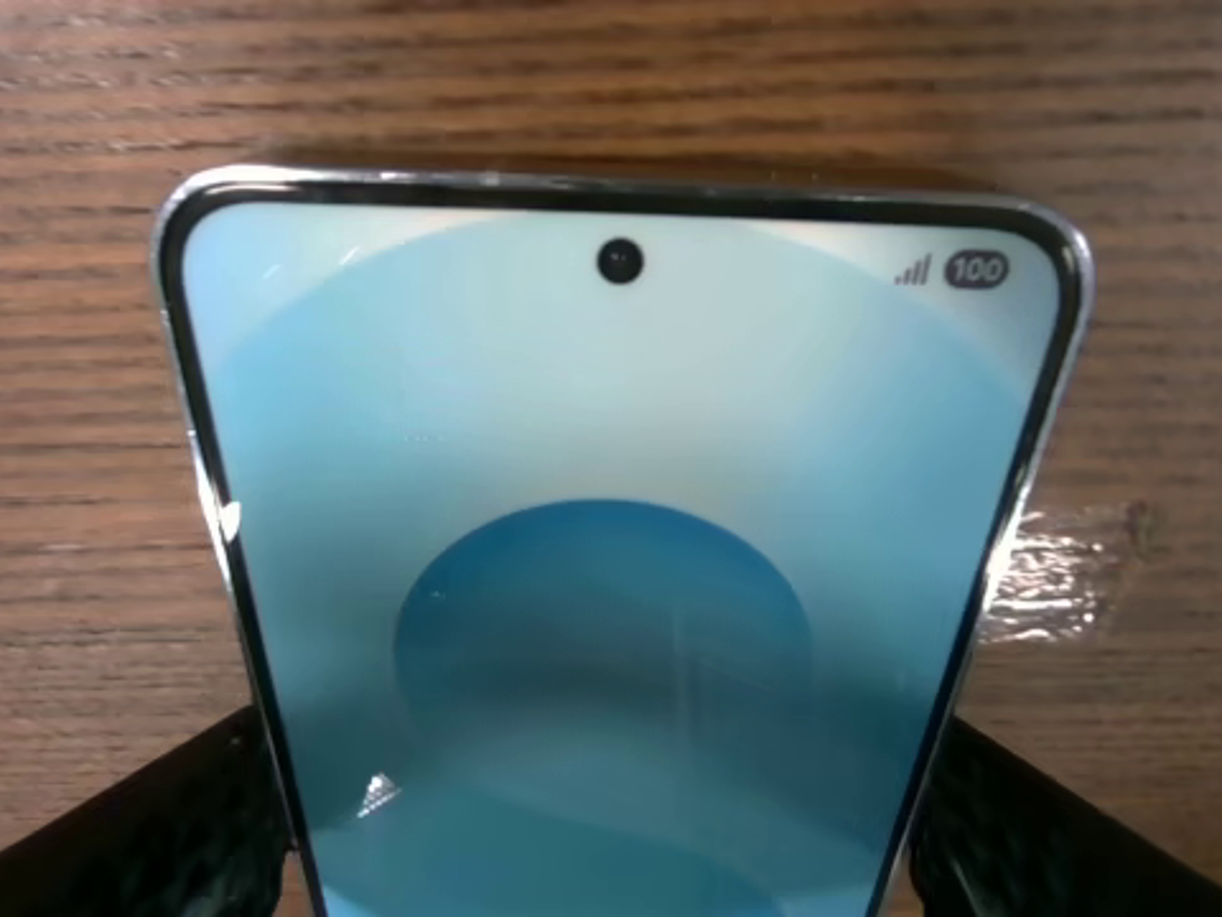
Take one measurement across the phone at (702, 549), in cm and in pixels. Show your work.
Physical span ≈ 7.0 cm
Endpoints: (216, 538), (1000, 556)
Span in the image = sqrt((1000 - 216)^2 + (556 - 538)^2) = 784 px
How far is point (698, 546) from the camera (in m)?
0.072
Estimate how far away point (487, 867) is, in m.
0.092
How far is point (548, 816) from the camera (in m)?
0.089
